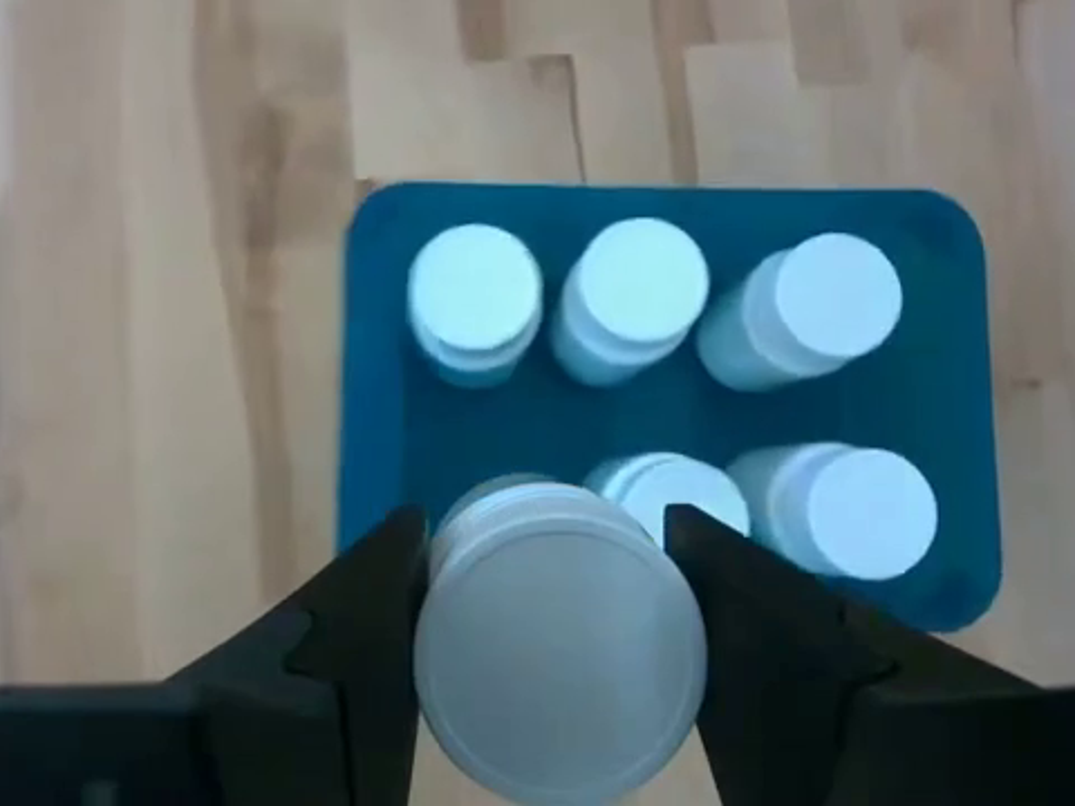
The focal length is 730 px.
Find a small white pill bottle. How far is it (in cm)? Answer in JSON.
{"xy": [478, 283], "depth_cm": 20.0}
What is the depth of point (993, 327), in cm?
27.3
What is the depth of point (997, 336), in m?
0.273
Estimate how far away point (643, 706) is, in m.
0.085
